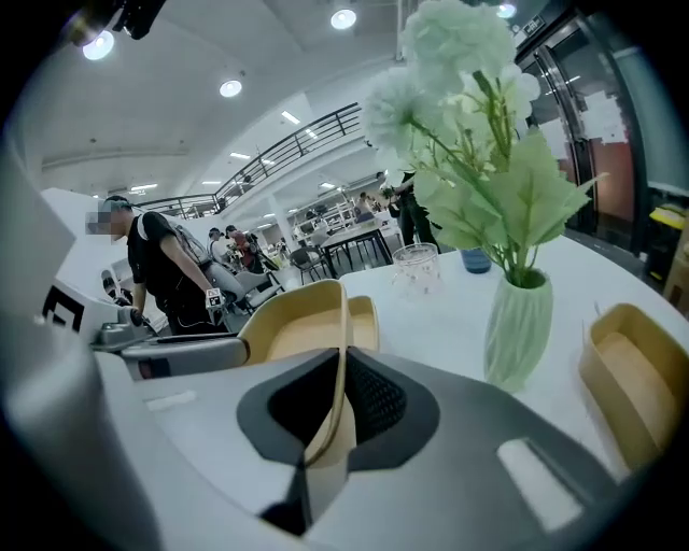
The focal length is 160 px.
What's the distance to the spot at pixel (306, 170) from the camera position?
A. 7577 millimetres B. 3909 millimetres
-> B
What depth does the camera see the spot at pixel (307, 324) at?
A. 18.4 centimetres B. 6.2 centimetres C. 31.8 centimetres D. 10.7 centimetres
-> A
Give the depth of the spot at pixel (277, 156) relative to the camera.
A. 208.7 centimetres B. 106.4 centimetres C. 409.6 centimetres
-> C
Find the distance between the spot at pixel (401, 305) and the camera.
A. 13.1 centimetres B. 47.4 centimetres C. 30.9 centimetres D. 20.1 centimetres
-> C
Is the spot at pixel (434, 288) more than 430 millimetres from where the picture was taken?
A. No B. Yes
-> A
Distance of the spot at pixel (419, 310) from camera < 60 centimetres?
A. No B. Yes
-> B
